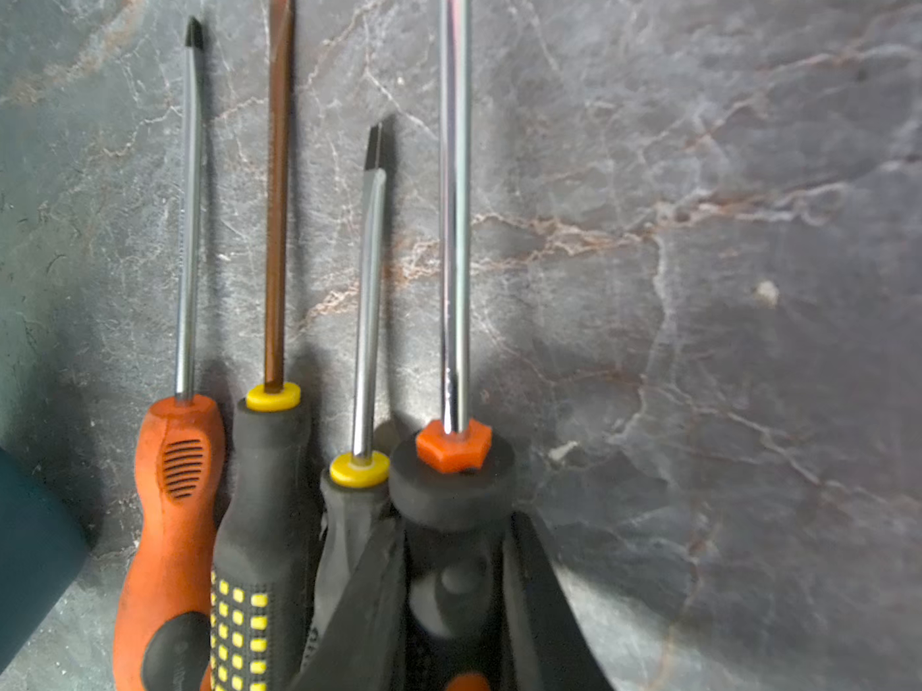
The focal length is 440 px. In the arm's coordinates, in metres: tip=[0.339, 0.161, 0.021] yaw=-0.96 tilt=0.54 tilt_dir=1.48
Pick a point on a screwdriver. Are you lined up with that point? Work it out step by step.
Screwdriver: at (162, 614)
Going straight down, the gripper lands at: (452, 554)
Gap right in the picture ~ -0.086 m
Gap up in the picture ~ -0.037 m
Picture right, in the arm's axes = (cos(yaw), sin(yaw)) = (cos(-0.96), sin(-0.96)) = (0.574, -0.819)
Picture up, in the arm's axes = (-sin(yaw), cos(yaw)) = (0.819, 0.574)
Move = gap right * picture right + gap up * picture up = -0.086 * (0.574, -0.819) + (-0.037) * (0.819, 0.574) = (-0.080, 0.049) m
New position = tip + move = (0.339, 0.161) + (-0.080, 0.049) = (0.259, 0.210) m
Distance to move = sqrt((-0.080)**2 + 0.049**2) = 0.094 m
Lined up (within 0.02 m)? 0.094 >= 0.02, so no
